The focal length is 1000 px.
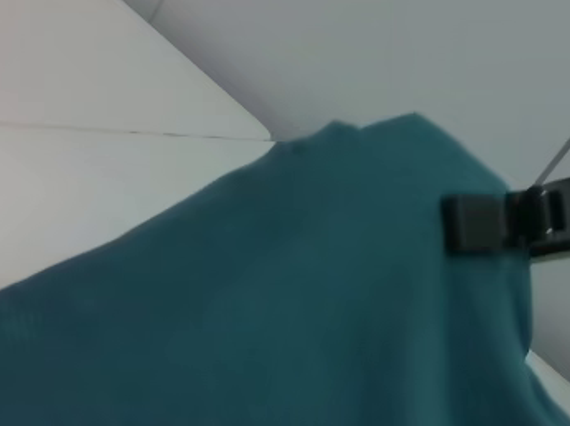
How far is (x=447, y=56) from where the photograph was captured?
844 millimetres

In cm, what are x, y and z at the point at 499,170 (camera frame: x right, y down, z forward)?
(17.9, -3.6, 82.9)

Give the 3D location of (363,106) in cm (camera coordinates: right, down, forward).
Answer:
(6.9, -9.4, 88.3)

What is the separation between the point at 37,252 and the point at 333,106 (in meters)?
0.457

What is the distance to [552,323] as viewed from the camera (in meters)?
0.809

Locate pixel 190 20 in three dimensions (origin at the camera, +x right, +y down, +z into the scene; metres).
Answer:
(-0.087, -0.179, 0.960)

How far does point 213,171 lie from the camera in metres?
0.716

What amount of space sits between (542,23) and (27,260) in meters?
0.496

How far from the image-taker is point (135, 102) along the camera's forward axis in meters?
0.745

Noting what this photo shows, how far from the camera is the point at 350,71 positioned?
2.910 feet

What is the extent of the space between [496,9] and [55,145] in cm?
39.8

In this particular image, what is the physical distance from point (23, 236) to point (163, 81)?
1.195 ft

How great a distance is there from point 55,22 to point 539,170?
398 millimetres

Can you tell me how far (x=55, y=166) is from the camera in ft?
1.889

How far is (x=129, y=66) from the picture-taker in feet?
2.656

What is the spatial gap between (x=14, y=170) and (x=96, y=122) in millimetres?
133

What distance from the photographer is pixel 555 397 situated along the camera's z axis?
0.730 meters

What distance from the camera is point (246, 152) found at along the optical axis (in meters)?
0.801
